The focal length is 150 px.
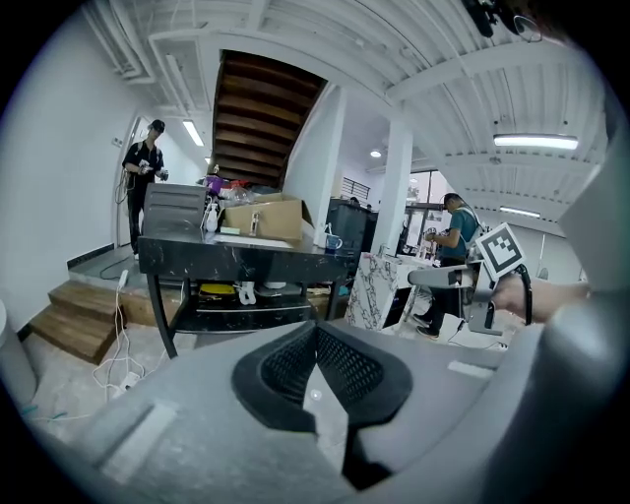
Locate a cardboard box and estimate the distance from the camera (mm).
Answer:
(262,217), 1017 mm

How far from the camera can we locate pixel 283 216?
1.063m

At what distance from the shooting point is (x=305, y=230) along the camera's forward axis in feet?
5.600

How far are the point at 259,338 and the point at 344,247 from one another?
5.464 feet

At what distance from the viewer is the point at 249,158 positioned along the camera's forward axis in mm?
2144

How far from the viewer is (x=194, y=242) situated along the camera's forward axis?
1.594 ft

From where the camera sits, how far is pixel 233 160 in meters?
2.202

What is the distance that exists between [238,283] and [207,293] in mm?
237

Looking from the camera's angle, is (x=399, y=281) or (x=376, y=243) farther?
(x=376, y=243)

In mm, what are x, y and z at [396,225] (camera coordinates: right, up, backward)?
(976, 294, -1637)

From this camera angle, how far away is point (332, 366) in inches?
3.31

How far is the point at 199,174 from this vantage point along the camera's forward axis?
2905mm

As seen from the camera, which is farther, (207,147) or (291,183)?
(207,147)

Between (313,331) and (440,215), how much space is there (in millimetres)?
5097

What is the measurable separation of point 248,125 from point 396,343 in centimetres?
259.1

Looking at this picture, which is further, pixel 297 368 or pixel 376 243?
pixel 376 243

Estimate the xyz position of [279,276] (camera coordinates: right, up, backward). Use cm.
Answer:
(-16.1, -11.7, -65.8)

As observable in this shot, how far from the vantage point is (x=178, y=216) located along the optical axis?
856 mm
